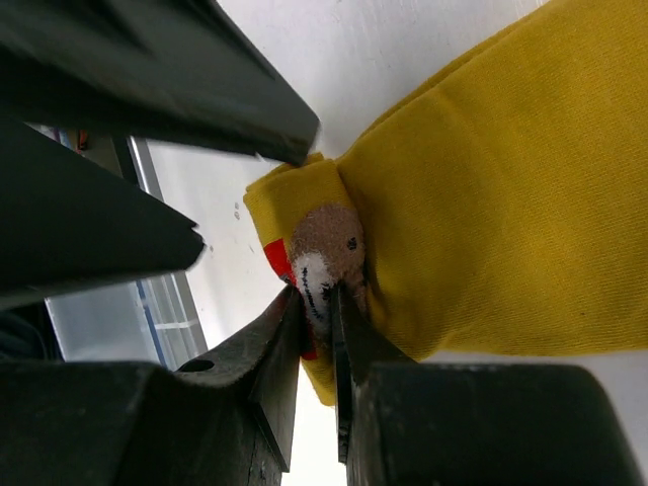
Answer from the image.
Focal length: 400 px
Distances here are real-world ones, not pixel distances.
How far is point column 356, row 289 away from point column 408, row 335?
2.3 centimeters

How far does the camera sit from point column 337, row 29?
13.6 centimeters

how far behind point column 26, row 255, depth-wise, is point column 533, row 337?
2.4 centimeters

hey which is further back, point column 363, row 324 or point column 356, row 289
point column 356, row 289

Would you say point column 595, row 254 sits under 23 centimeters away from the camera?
yep

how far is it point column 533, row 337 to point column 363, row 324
4.7 centimeters

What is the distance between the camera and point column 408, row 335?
13.1 centimeters

